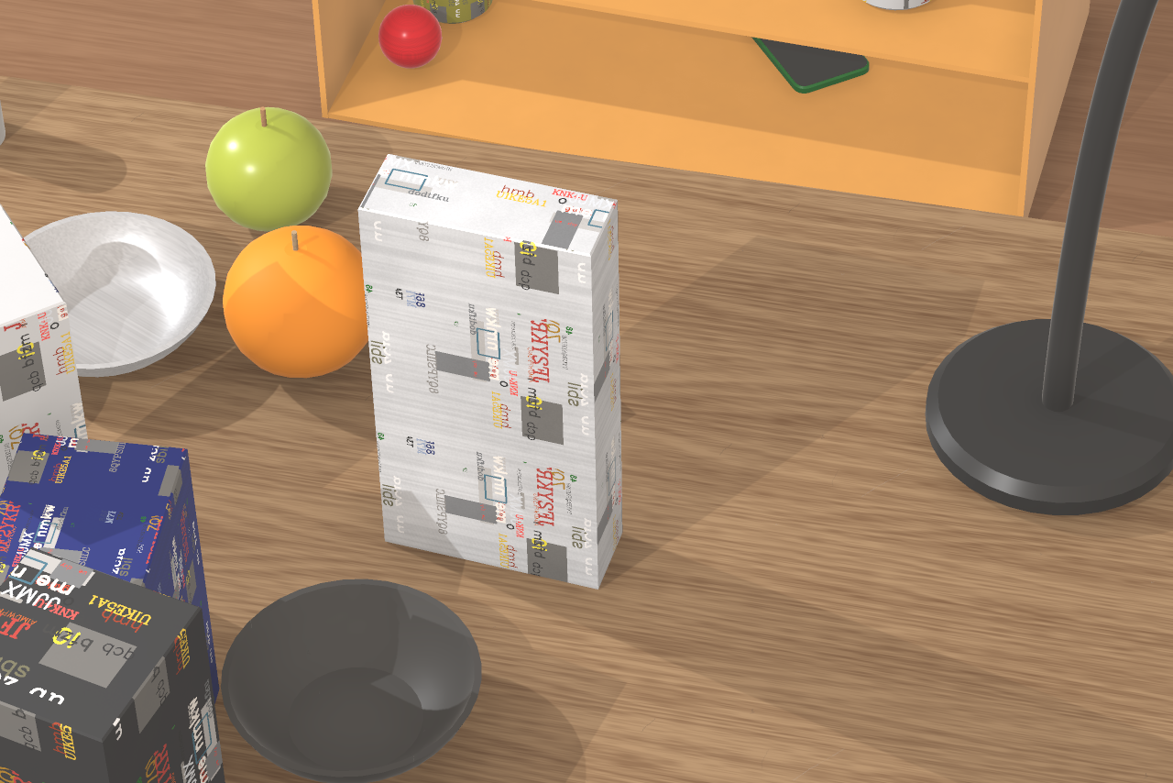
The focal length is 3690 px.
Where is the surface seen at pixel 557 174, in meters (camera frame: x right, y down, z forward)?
(-0.014, -0.105, 1.782)

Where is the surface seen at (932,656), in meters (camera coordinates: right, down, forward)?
(0.146, 0.112, 1.559)

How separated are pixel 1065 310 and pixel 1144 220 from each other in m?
1.492

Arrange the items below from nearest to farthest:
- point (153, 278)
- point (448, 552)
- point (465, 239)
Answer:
point (465, 239)
point (448, 552)
point (153, 278)

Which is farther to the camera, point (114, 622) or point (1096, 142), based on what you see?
point (1096, 142)

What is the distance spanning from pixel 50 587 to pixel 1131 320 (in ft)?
1.936

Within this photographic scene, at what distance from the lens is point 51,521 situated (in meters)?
1.422

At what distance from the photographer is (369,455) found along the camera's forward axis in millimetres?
1649

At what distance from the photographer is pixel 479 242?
146.5 cm

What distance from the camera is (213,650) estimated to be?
1.532m

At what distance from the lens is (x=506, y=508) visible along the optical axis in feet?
5.152

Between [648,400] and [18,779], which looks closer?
[18,779]

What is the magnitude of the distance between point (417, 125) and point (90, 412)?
1502 mm

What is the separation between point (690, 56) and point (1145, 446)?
1630 millimetres

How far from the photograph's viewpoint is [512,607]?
1.583m

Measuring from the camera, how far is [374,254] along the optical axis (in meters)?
1.488

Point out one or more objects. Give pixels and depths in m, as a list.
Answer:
- bowl (125, 286): 1.725 m

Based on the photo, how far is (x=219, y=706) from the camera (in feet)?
5.072
